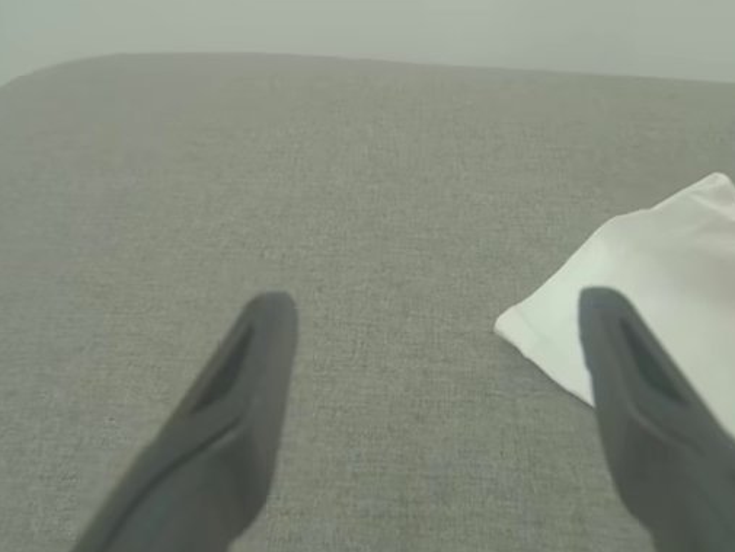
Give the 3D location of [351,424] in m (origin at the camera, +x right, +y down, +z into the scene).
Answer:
(-0.005, 0.050, 0.242)

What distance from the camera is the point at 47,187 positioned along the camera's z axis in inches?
14.10

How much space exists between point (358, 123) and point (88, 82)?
0.584 feet

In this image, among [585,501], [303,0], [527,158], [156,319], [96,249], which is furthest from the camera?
[303,0]

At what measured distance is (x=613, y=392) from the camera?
0.09 meters

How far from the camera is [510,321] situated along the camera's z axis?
26.9 cm

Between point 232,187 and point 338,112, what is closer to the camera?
point 232,187

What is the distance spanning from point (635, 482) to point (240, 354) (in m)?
0.05

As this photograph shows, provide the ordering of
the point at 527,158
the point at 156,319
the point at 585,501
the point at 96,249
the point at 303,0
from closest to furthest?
the point at 585,501 → the point at 156,319 → the point at 96,249 → the point at 527,158 → the point at 303,0

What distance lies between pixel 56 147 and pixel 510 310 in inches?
10.14

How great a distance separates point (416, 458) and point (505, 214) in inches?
5.39

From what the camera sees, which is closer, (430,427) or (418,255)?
(430,427)

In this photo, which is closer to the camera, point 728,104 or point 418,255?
point 418,255

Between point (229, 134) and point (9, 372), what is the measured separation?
0.17 metres

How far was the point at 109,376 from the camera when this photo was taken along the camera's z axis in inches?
10.39

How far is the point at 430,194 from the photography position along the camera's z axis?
0.34 meters

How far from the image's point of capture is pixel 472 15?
0.64 meters

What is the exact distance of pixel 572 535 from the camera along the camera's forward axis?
0.695ft

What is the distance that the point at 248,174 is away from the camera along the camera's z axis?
35.8 centimetres

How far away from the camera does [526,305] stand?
0.27 m

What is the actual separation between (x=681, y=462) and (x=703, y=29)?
65.1cm

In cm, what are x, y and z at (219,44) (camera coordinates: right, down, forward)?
(-14.1, -22.1, 69.8)

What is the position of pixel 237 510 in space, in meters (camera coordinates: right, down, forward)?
(-0.014, 0.027, 0.083)
